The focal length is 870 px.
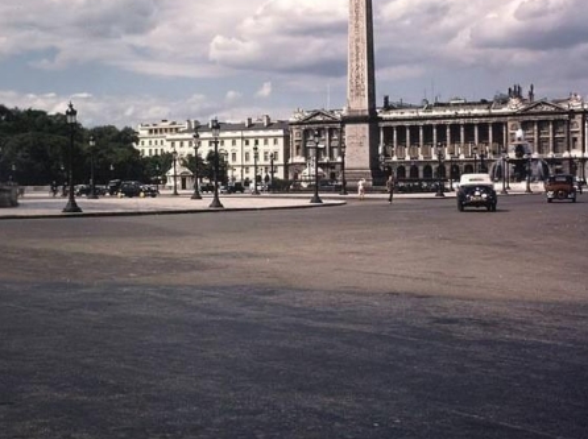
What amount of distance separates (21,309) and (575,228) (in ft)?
64.2

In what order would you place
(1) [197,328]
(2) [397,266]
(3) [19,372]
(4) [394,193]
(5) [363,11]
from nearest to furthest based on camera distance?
1. (3) [19,372]
2. (1) [197,328]
3. (2) [397,266]
4. (5) [363,11]
5. (4) [394,193]

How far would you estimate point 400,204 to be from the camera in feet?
171

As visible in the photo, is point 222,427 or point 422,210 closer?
point 222,427

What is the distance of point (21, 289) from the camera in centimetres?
1196

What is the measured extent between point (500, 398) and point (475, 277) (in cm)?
750

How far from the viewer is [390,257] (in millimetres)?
16630

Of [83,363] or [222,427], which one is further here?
[83,363]

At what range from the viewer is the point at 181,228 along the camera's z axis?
28.0 meters

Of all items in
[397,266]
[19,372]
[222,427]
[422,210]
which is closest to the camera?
[222,427]

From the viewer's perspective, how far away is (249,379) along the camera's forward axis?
6.42 meters

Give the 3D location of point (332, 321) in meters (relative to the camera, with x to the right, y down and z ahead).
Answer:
(0.41, 1.05, 9.11)

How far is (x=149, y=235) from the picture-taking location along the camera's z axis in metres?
24.6

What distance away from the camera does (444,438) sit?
4.92 meters

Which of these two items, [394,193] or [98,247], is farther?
[394,193]

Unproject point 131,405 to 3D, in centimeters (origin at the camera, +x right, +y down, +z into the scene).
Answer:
(-105, 120, 571)

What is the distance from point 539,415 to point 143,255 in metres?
13.1

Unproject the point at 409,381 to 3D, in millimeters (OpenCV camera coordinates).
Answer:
(831, 1165, 6314)

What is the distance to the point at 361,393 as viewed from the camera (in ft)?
19.6

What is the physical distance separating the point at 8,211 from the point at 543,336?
1435 inches

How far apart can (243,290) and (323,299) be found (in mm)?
1429

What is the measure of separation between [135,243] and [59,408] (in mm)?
15735

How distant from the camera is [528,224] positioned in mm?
28271
